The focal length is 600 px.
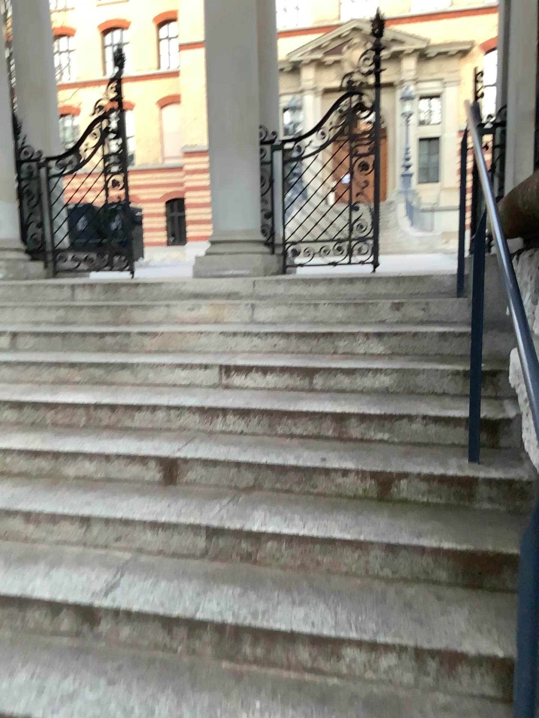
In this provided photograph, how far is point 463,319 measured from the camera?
334cm

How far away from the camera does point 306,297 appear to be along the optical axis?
3.76 metres

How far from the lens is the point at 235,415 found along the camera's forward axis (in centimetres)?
285

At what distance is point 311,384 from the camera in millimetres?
3033

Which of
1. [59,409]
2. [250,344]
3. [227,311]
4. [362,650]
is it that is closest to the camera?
[362,650]

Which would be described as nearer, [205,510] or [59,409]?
[205,510]

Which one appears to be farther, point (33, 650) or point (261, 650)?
point (33, 650)

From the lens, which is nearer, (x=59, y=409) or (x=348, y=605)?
(x=348, y=605)

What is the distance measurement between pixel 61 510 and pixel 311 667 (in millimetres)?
1160

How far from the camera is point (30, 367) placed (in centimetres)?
345

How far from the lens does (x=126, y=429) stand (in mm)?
2797

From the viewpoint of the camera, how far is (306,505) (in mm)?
2312

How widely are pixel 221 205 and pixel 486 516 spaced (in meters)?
3.13

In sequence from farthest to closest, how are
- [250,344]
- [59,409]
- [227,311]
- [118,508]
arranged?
[227,311], [250,344], [59,409], [118,508]

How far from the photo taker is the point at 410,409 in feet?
8.97

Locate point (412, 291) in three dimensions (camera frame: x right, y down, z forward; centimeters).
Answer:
(89, -37, 369)

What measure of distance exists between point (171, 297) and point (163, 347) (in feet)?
1.93

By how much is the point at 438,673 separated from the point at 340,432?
45.0 inches

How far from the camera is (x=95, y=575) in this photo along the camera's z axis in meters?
2.06

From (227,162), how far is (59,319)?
5.60 ft

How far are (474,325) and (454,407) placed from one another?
38cm

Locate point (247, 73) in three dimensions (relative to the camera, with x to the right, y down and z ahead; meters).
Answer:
(-0.16, -2.08, 4.46)

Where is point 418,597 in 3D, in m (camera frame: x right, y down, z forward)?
(0.47, 0.78, 1.88)
